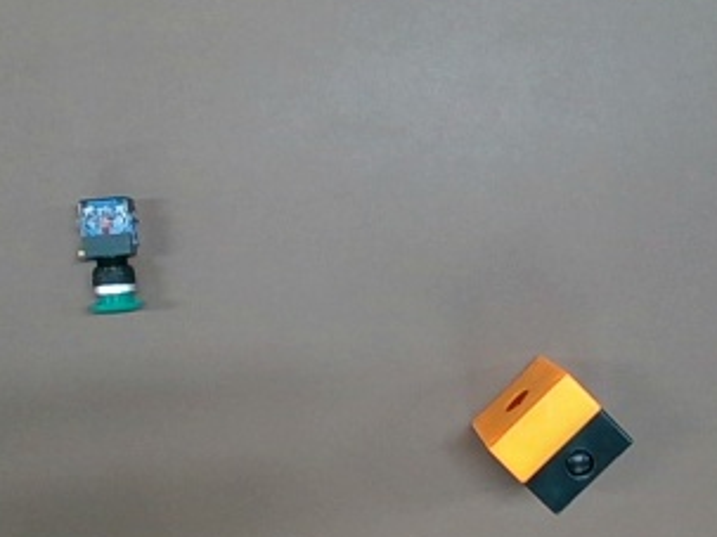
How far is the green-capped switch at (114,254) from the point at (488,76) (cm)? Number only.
28.7
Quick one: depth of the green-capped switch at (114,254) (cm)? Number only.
62.3
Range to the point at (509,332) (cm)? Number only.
66.6
